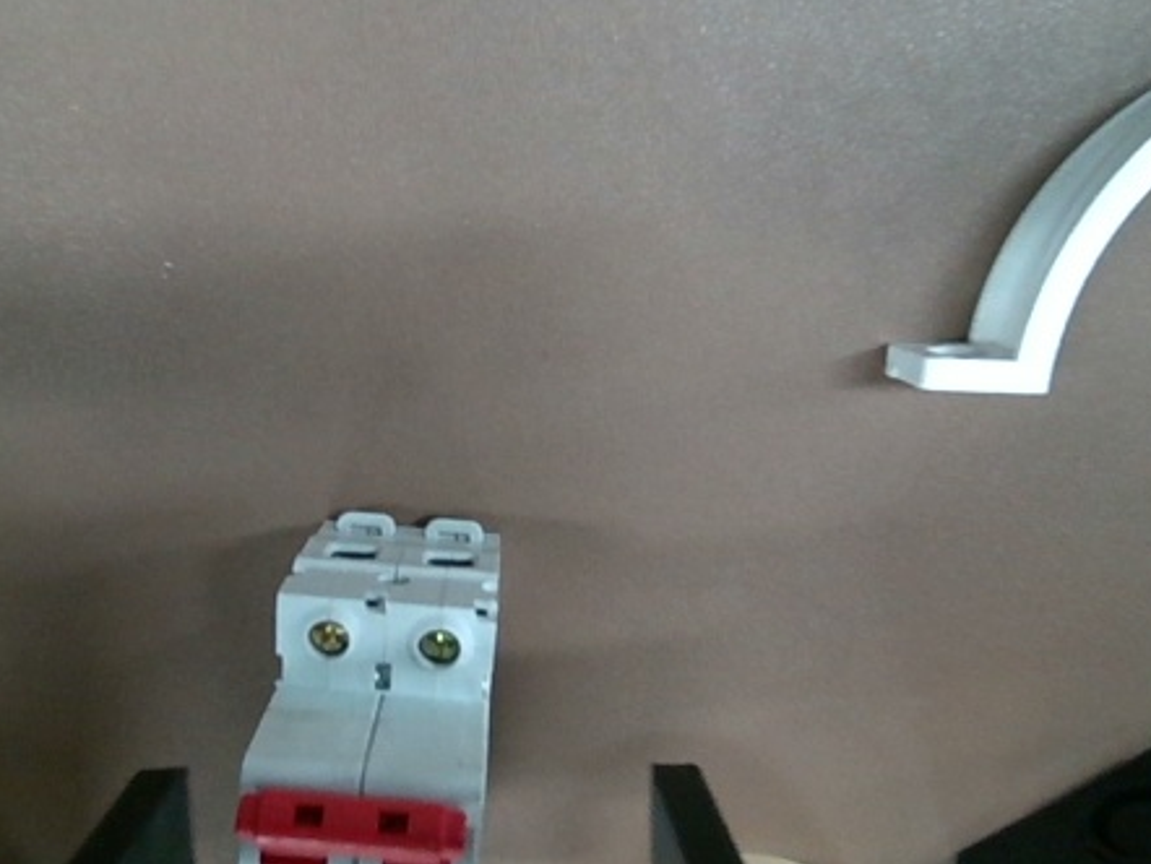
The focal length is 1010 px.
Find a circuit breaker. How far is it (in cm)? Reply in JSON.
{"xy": [368, 787], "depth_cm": 14.3}
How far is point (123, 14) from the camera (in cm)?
17.9
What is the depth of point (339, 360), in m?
0.193
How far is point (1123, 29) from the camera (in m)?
0.173
